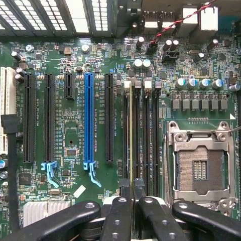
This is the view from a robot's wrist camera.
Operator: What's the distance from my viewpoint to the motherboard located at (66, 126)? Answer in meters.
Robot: ~0.209 m
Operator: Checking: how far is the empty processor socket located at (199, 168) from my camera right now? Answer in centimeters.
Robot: ~20.9 cm
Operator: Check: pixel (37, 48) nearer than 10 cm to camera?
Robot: Nope
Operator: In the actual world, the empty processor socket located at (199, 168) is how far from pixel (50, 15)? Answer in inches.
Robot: ~8.2 in
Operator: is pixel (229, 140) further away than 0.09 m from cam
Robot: Yep
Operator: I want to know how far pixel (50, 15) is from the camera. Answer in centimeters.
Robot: ~17.6 cm
